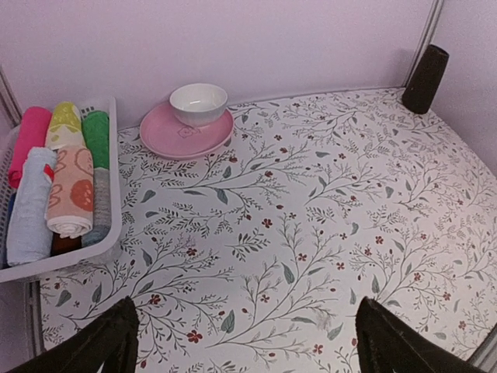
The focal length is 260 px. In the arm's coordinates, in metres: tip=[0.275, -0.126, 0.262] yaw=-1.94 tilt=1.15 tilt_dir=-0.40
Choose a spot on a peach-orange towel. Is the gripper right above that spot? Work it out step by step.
Peach-orange towel: at (70, 210)
Where the gripper would land: (231, 355)
Gap right in the image ≈ -0.208 m
Gap up in the image ≈ 0.132 m
Image right, in the arm's axes = (cos(yaw), sin(yaw)) = (cos(-1.94), sin(-1.94)) = (-0.361, -0.933)
Image up, in the arm's axes = (-sin(yaw), cos(yaw)) = (0.933, -0.361)
Move = gap right × image right + gap up × image up = -0.208 × (-0.361, -0.933) + 0.132 × (0.933, -0.361) = (0.198, 0.146) m
Target = tip + move = (0.275, -0.126) + (0.198, 0.146) = (0.473, 0.020) m
Distance to move = √(0.198² + 0.146²) = 0.246 m
Lined up (within 0.02 m)? 0.246 ≥ 0.02, so no
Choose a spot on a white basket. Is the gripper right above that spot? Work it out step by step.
White basket: at (106, 250)
Where the gripper would land: (231, 355)
Gap right in the image ≈ -0.148 m
Gap up in the image ≈ 0.092 m
Image right, in the arm's axes = (cos(yaw), sin(yaw)) = (cos(-1.94), sin(-1.94)) = (-0.361, -0.933)
Image up, in the arm's axes = (-sin(yaw), cos(yaw)) = (0.933, -0.361)
Move = gap right × image right + gap up × image up = -0.148 × (-0.361, -0.933) + 0.092 × (0.933, -0.361) = (0.139, 0.105) m
Target = tip + move = (0.275, -0.126) + (0.139, 0.105) = (0.414, -0.021) m
Distance to move = √(0.139² + 0.105²) = 0.174 m
Lined up (within 0.02 m)? 0.174 ≥ 0.02, so no
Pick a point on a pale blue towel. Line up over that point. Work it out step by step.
Pale blue towel: at (28, 235)
Where the gripper would land: (231, 355)
Gap right in the image ≈ -0.268 m
Gap up in the image ≈ 0.092 m
Image right, in the arm's axes = (cos(yaw), sin(yaw)) = (cos(-1.94), sin(-1.94)) = (-0.361, -0.933)
Image up, in the arm's axes = (-sin(yaw), cos(yaw)) = (0.933, -0.361)
Move = gap right × image right + gap up × image up = -0.268 × (-0.361, -0.933) + 0.092 × (0.933, -0.361) = (0.183, 0.217) m
Target = tip + move = (0.275, -0.126) + (0.183, 0.217) = (0.458, 0.091) m
Distance to move = √(0.183² + 0.217²) = 0.284 m
Lined up before the move (within 0.02 m)? 0.284 ≥ 0.02, so no
